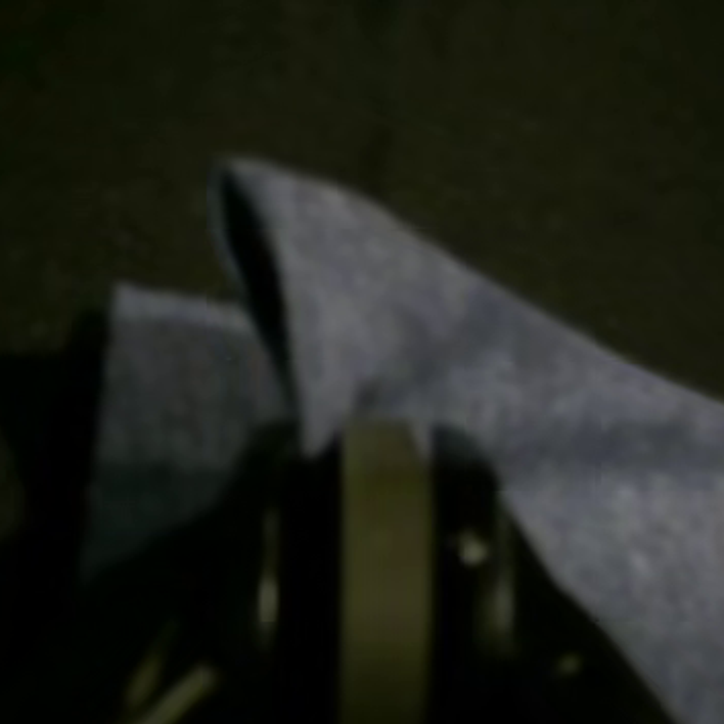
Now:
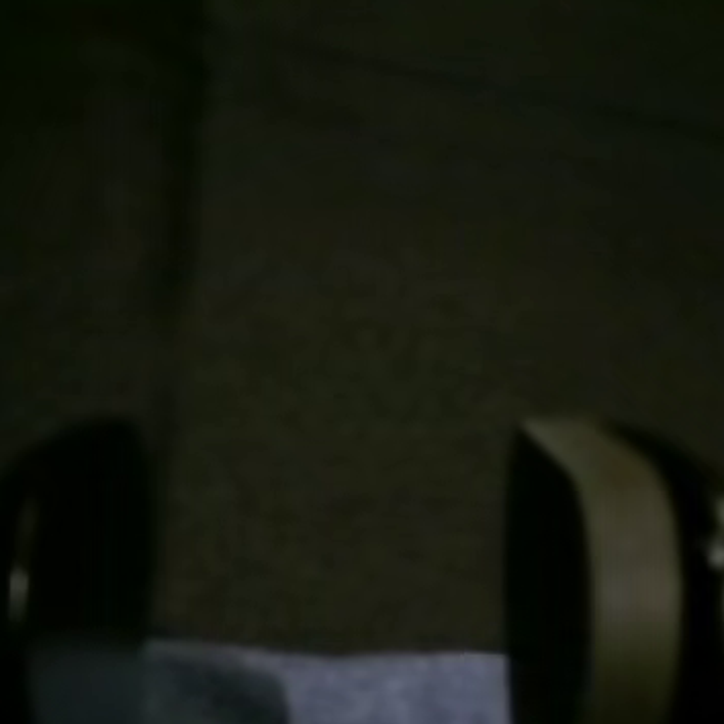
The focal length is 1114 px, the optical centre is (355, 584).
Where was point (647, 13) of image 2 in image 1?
out of view
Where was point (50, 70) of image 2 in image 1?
out of view
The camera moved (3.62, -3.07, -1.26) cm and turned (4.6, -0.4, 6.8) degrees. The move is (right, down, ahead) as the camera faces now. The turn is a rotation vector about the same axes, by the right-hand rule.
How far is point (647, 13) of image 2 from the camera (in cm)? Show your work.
Same point in image 1: out of view, so can't triangulate
Depth by eye ~ 32.9 cm
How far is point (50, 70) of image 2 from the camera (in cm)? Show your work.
Same point in image 1: out of view, so can't triangulate
Depth by eye ~ 25.2 cm
